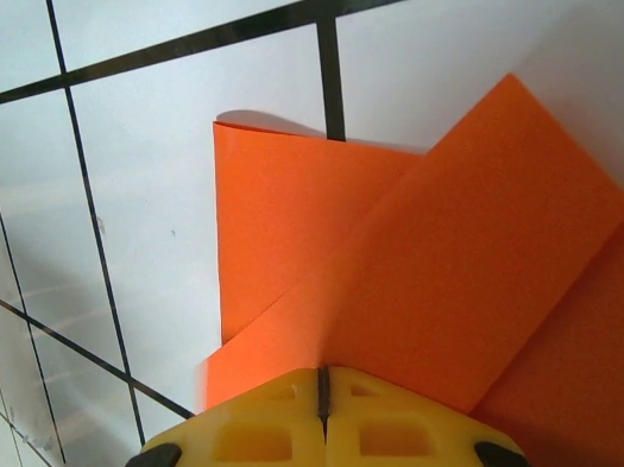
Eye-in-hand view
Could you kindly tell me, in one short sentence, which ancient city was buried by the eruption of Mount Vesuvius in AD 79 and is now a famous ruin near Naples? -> Pompeii was buried by that eruption.
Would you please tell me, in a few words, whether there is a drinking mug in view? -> No, there isn't one.
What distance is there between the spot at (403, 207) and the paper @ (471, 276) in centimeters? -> 1.4 cm
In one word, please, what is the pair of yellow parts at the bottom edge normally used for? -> Gripping
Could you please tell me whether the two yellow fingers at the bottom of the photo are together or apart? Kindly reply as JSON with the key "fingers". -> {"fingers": "together"}
